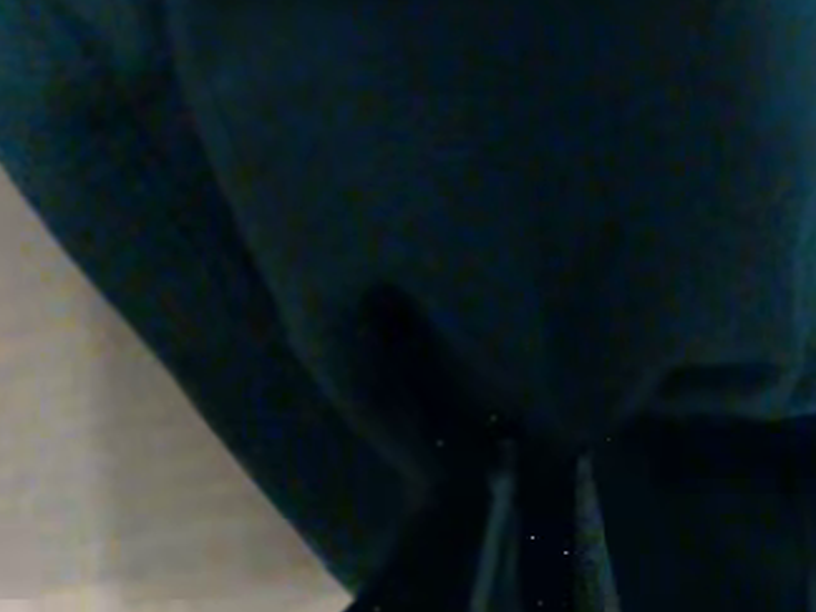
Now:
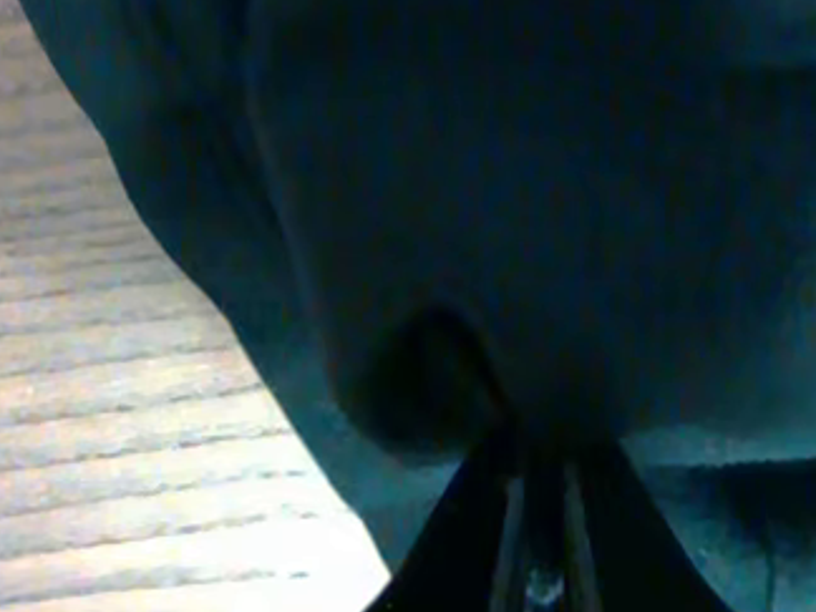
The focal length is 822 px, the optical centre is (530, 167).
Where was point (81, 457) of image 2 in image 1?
out of view
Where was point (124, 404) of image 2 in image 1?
out of view
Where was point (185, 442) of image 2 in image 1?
out of view
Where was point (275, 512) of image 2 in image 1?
out of view
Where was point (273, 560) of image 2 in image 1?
out of view
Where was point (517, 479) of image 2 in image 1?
on the gripper
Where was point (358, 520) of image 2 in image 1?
out of view
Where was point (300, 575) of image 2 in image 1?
out of view
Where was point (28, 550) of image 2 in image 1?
out of view
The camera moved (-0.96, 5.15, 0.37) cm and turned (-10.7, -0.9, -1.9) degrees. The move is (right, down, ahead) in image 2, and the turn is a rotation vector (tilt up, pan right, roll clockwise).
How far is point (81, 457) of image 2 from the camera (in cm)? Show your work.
Same point in image 1: out of view, so can't triangulate
Depth by eye ≈ 11.5 cm
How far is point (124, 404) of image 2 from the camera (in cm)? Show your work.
Same point in image 1: out of view, so can't triangulate
Depth by eye ≈ 11.3 cm
